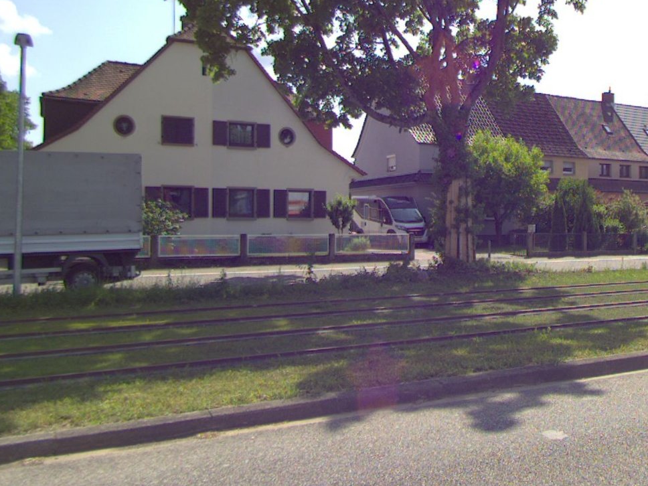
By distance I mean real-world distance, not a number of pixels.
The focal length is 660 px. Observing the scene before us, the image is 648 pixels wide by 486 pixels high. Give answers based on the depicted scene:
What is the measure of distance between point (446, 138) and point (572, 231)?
14605 mm

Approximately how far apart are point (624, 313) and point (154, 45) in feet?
75.7

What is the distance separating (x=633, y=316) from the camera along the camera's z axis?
9.35m

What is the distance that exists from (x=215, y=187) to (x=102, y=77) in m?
6.89

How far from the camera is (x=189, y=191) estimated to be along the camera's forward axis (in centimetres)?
2866

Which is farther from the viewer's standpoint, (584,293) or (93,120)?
(93,120)

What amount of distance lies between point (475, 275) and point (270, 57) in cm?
738

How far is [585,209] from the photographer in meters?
29.1

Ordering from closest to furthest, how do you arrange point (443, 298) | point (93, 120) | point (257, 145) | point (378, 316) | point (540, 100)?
point (378, 316)
point (443, 298)
point (93, 120)
point (257, 145)
point (540, 100)

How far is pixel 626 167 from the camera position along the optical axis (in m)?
43.1

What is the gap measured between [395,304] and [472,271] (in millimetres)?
5071

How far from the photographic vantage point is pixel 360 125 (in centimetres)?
4373

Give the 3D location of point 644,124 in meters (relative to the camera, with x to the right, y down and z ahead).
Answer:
(24.56, -8.66, 47.00)

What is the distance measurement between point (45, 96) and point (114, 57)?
4366 mm

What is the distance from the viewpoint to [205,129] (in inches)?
1130

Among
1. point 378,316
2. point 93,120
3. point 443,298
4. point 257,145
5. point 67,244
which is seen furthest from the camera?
point 257,145

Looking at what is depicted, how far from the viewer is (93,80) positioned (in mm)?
29852

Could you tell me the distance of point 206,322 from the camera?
1012cm

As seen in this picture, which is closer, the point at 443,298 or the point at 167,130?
the point at 443,298

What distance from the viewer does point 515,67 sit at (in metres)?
18.2

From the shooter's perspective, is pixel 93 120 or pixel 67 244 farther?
pixel 93 120

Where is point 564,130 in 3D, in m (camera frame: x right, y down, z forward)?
(16.47, -7.40, 42.92)

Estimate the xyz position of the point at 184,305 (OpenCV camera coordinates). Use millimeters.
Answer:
(-2299, 1011, 11874)
